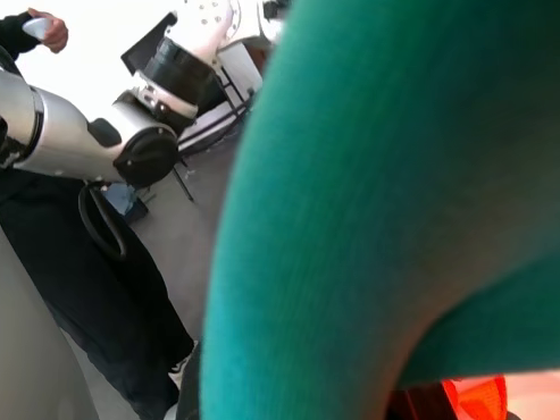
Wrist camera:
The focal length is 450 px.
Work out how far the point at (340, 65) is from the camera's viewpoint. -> Along the camera's viewing axis, the point at (340, 65) is 0.046 m out.
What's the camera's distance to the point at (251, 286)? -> From the viewpoint of this photo, the point at (251, 286) is 0.050 m away.
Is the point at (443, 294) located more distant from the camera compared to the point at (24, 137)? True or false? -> False.
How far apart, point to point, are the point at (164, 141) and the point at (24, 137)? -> The point at (24, 137) lies at a distance from the point at (164, 141) of about 0.117 m.
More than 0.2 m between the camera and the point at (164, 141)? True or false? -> True.
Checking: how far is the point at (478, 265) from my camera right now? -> In this image, the depth of the point at (478, 265) is roughly 0.062 m.
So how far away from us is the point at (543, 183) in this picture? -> The point at (543, 183) sits 0.058 m from the camera.
